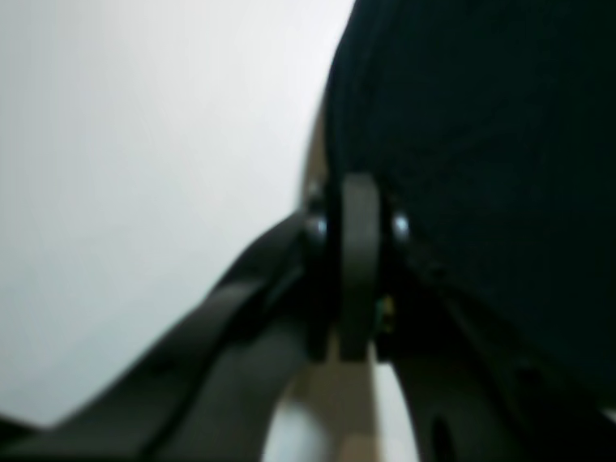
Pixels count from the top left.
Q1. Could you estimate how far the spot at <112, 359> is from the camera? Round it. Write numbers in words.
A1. twelve centimetres

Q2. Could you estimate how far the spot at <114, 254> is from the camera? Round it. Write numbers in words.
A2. thirteen centimetres

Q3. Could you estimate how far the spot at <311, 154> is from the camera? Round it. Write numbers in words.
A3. thirteen centimetres

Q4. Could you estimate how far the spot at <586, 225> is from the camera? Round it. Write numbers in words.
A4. thirteen centimetres

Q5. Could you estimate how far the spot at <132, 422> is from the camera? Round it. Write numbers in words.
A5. five centimetres

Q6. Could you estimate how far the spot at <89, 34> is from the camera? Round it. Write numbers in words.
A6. thirteen centimetres

